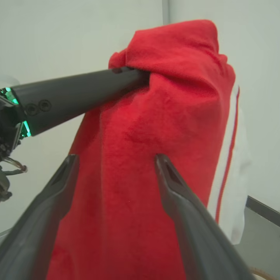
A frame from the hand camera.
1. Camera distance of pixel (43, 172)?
63.7 cm
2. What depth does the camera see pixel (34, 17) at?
53.6 cm
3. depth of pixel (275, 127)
55.7 cm
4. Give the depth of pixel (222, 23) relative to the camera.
59.6 cm
